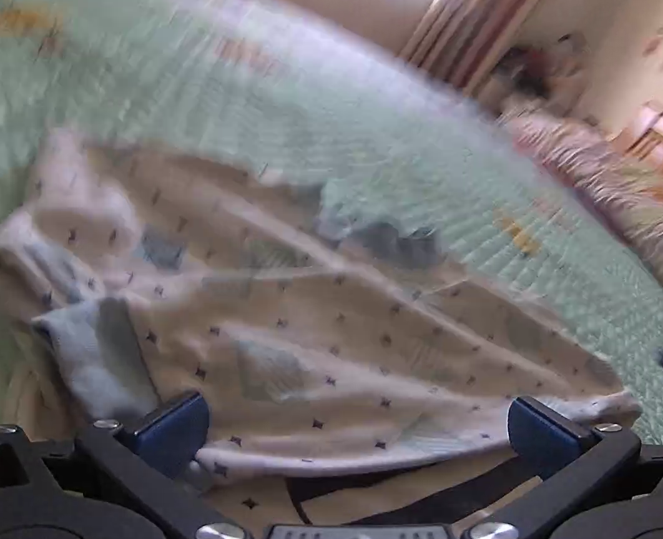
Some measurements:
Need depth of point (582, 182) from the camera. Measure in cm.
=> roughly 131.0 cm
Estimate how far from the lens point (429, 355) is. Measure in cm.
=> roughly 21.8 cm
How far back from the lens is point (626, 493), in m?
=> roughly 0.074 m
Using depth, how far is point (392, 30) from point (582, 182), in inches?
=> roughly 56.4 in
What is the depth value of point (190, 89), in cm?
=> roughly 37.8 cm
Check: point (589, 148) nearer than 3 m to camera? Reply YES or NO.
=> YES
